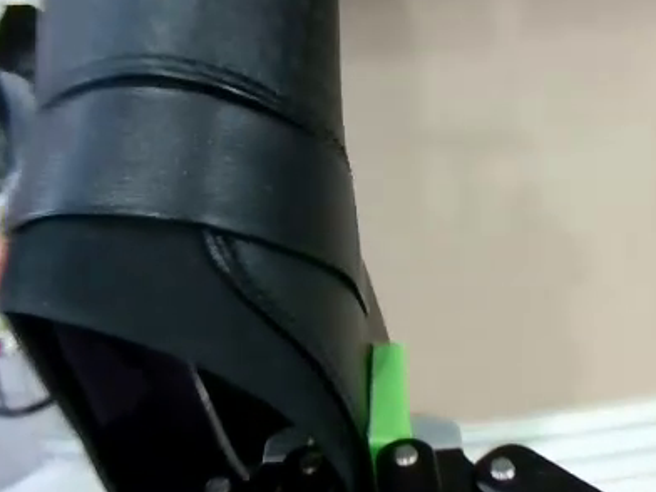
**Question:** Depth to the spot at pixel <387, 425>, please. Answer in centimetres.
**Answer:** 11.6cm

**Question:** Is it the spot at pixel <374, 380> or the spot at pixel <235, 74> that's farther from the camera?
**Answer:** the spot at pixel <374, 380>

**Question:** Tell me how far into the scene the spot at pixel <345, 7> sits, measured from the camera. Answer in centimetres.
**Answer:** 43.9cm

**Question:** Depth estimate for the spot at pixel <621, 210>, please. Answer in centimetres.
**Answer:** 40.2cm

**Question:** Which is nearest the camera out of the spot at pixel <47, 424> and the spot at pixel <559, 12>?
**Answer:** the spot at pixel <559, 12>

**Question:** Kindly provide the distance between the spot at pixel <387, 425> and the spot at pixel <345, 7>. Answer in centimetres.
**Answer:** 38.9cm

